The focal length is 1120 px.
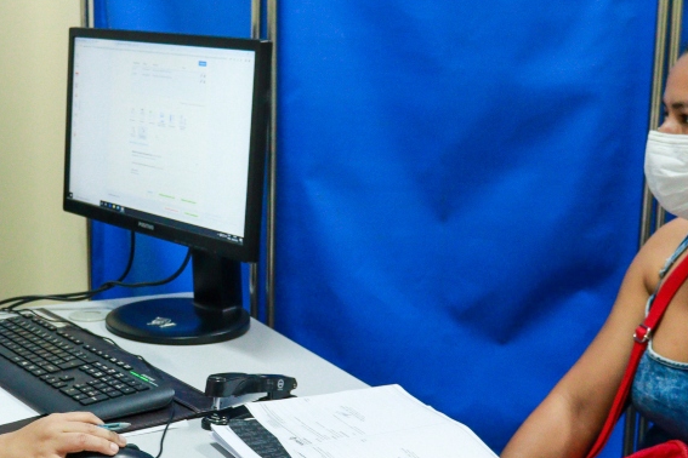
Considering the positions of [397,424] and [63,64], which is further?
[63,64]

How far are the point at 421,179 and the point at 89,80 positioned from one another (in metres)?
0.65

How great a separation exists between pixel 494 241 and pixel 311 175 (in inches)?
14.3

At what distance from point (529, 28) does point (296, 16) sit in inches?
16.5

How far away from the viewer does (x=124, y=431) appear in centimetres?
147

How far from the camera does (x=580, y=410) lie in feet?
5.93

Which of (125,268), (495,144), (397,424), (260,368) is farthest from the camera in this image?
(125,268)

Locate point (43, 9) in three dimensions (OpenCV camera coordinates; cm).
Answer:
(-71, -52, 261)

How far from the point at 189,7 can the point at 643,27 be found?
872 millimetres

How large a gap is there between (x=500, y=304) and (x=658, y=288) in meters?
0.45

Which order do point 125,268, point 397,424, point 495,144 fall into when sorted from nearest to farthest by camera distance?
1. point 397,424
2. point 495,144
3. point 125,268

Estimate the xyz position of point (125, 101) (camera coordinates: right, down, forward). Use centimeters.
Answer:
(-39, -23, 199)

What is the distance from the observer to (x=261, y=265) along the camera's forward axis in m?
2.20

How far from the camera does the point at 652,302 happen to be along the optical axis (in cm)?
174

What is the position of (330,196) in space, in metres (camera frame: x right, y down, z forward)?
(-0.03, -0.06, 2.12)

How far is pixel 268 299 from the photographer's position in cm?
219

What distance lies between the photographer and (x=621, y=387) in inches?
67.9

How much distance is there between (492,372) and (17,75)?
4.28ft

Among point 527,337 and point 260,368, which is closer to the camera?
point 260,368

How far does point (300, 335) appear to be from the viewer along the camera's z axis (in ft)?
7.23

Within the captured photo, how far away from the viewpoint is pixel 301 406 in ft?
5.01

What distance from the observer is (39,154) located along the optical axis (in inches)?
105

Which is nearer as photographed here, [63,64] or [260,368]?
[260,368]
